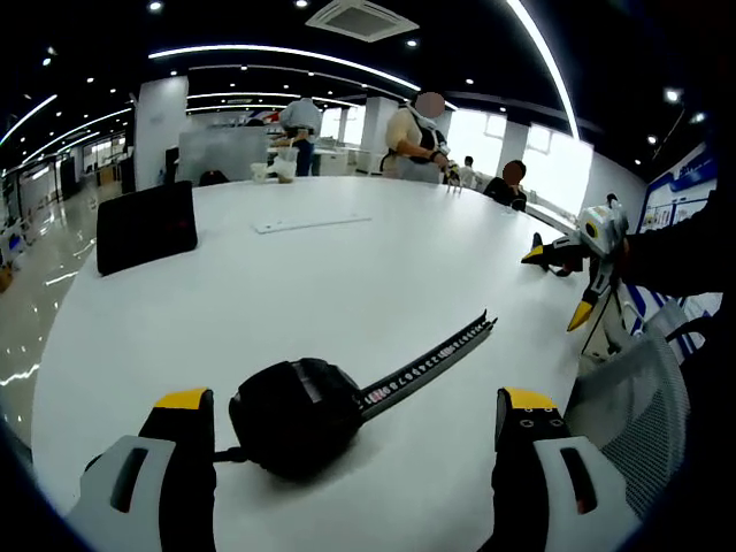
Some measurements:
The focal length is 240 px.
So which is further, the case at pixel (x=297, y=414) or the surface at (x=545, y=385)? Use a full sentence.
Of the case at pixel (x=297, y=414) and the surface at (x=545, y=385), the one farther from the camera is the surface at (x=545, y=385).
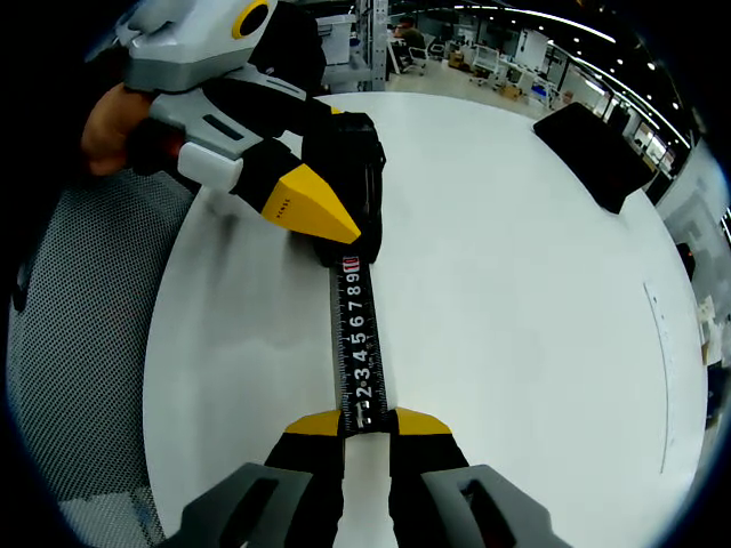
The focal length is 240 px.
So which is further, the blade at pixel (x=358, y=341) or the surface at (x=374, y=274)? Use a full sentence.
Of the blade at pixel (x=358, y=341) and the surface at (x=374, y=274), the one farther from the camera is the surface at (x=374, y=274).
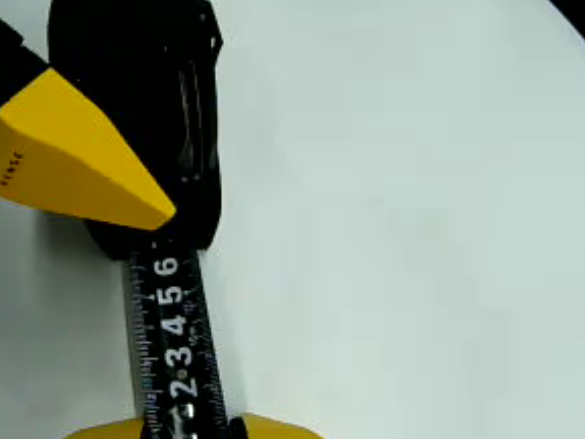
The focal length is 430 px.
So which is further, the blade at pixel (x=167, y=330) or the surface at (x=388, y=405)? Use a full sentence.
Of the blade at pixel (x=167, y=330) and the surface at (x=388, y=405), the one farther from the camera is the surface at (x=388, y=405).
